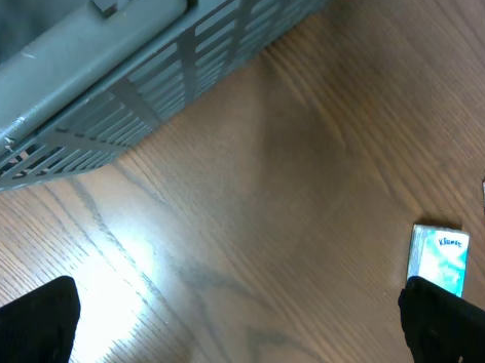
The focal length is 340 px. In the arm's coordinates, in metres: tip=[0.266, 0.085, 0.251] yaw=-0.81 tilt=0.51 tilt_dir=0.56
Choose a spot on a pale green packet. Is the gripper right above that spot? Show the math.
Pale green packet: at (438, 244)
Spot straight below the gripper: (207, 221)
Offset right in the picture ≈ 0.238 m
Offset up in the picture ≈ -0.021 m
Picture right, in the arm's axes = (cos(yaw), sin(yaw)) = (cos(-0.81), sin(-0.81)) = (0.689, -0.724)
Picture up, in the arm's axes = (-sin(yaw), cos(yaw)) = (0.724, 0.689)
Move = offset right × picture right + offset up × picture up = 0.238 × (0.689, -0.724) + (-0.021) × (0.724, 0.689) = (0.149, -0.187) m
New position = tip + move = (0.266, 0.085) + (0.149, -0.187) = (0.415, -0.102) m
Length of the move = √(0.149² + (-0.187)²) = 0.239 m
Lined up (within 0.02 m)? 0.239 ≥ 0.02, so no
